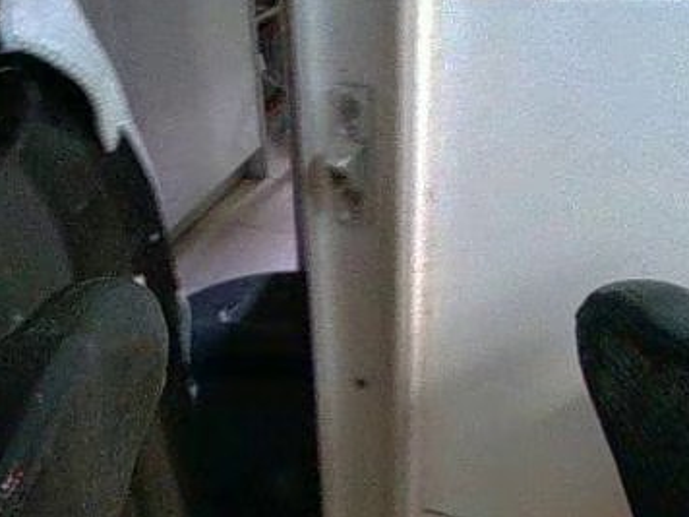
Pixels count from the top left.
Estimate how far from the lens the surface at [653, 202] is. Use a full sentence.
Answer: Relative to the camera, the surface at [653, 202] sits at a depth of 301mm.
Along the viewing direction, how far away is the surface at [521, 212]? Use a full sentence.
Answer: From where the picture was taken, the surface at [521, 212] is about 319mm away.
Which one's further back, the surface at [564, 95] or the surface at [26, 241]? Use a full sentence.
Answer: Out of the surface at [564, 95] and the surface at [26, 241], the one further from the camera is the surface at [564, 95].
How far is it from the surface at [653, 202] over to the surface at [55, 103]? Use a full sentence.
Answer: Taking depth into account, the surface at [653, 202] and the surface at [55, 103] are 219mm apart.
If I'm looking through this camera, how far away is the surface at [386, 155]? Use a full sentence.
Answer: The surface at [386, 155] has a depth from the camera of 309mm.
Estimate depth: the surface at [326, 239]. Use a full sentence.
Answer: Along the camera's viewing axis, the surface at [326, 239] is 340mm out.
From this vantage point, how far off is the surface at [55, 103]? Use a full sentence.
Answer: The camera is separated from the surface at [55, 103] by 241mm.
